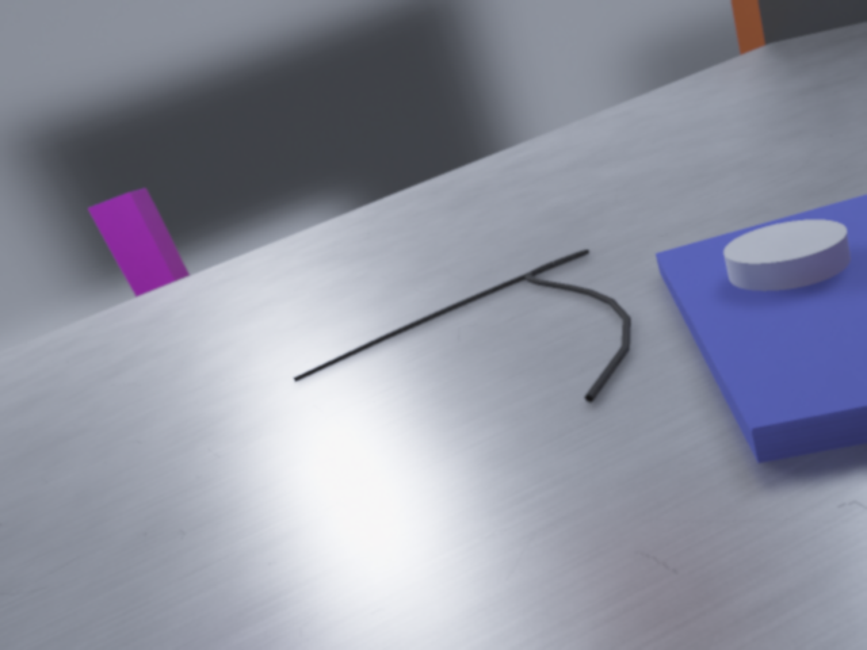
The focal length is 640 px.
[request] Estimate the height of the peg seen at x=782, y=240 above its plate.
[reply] 0.4 in
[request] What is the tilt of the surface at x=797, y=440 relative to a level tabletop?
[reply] 90°
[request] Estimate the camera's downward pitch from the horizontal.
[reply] 19°
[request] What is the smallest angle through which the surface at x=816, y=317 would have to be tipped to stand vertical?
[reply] 90°
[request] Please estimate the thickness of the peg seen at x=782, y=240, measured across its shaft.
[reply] 1.5 in
